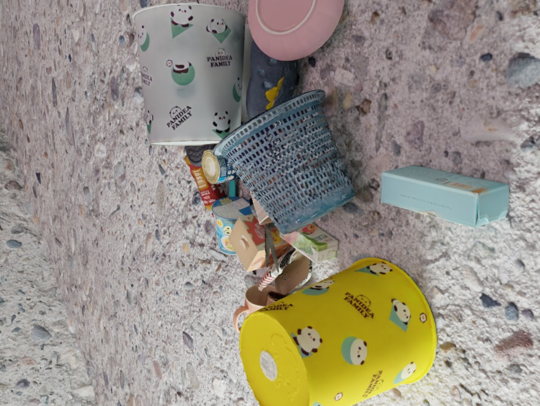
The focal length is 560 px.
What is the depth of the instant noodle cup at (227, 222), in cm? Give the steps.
Edge pixels: (232, 196), (232, 254)
Physical size ≈ 13.3 cm
Size in pixels = 254 - 196 = 58 px
Depth = focal length × physical size / size in pixels = 560 × 13.3 / 58 = 128.4 cm
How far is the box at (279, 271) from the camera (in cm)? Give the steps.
Edge pixels: (259, 289), (299, 251)
Physical size ≈ 11.6 cm
Size in pixels = √((299 - 259)² + (289 - 251)²) = 55 px
Depth = focal length × physical size / size in pixels = 560 × 11.6 / 55 = 118.1 cm
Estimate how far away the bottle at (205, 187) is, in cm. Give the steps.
Edge pixels: (186, 155), (209, 211)
Physical size ≈ 14.6 cm
Size in pixels = √((209 - 186)² + (211 - 155)²) = 61 px
Depth = focal length × physical size / size in pixels = 560 × 14.6 / 61 = 134.0 cm
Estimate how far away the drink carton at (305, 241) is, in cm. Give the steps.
Edge pixels: (280, 234), (336, 254)
Physical size ≈ 11.8 cm
Size in pixels = √((336 - 280)² + (254 - 234)²) = 59 px
Depth = focal length × physical size / size in pixels = 560 × 11.8 / 59 = 112.0 cm
